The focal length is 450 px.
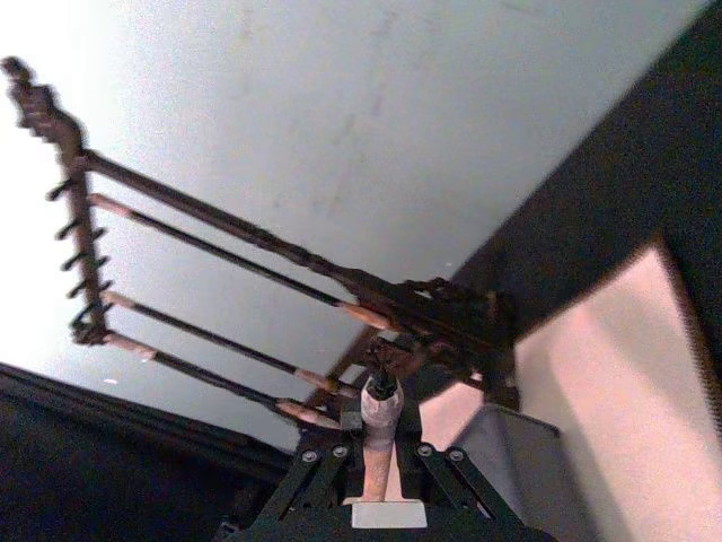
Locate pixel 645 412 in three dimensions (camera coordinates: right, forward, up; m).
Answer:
(0.135, 0.207, -0.067)

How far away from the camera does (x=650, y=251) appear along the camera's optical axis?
239 millimetres

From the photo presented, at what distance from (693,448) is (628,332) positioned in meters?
0.07

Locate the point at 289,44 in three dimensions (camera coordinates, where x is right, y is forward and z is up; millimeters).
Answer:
(-57, 362, 186)

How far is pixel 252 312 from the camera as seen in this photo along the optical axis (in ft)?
2.24

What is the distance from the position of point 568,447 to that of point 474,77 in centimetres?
27.6

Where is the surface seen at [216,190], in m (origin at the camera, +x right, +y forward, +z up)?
(-0.161, 0.501, 0.092)

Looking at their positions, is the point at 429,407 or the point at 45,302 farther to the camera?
the point at 45,302

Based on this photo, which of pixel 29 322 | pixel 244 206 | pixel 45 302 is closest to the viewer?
pixel 244 206

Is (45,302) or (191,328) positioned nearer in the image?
(191,328)

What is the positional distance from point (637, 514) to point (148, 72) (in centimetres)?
47.9

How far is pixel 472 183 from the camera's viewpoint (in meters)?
0.43

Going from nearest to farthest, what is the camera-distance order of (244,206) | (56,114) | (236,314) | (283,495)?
(283,495) → (56,114) → (244,206) → (236,314)

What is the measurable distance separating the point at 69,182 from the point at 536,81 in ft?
1.14

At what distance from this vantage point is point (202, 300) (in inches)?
26.92

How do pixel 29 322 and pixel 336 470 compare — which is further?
pixel 29 322

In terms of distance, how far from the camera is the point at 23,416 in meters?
1.02

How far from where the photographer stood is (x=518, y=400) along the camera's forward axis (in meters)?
0.30

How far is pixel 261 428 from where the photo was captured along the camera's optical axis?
41.93 inches

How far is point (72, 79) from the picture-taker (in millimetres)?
428

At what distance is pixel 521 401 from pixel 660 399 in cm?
10.7

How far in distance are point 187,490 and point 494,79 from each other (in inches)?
42.93

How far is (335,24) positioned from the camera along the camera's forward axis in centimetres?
34.3
